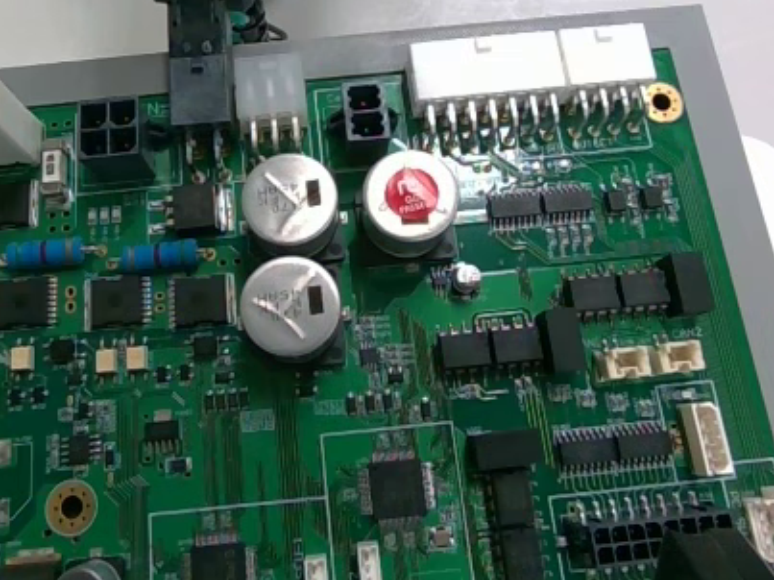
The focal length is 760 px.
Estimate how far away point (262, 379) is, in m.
0.144
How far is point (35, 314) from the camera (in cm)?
14.8
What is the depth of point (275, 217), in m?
0.136
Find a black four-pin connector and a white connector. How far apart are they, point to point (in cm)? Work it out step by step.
Black four-pin connector: pixel (120, 135), depth ≈ 14.6 cm
White connector: pixel (269, 89), depth ≈ 15.3 cm
Offset across the image ≈ 3.0 cm
Depth offset = 15.3 - 14.6 = 0.7 cm
Total distance = √(offset across the image² + depth offset²) = √(3.0² + 0.7²) = 3.1 cm
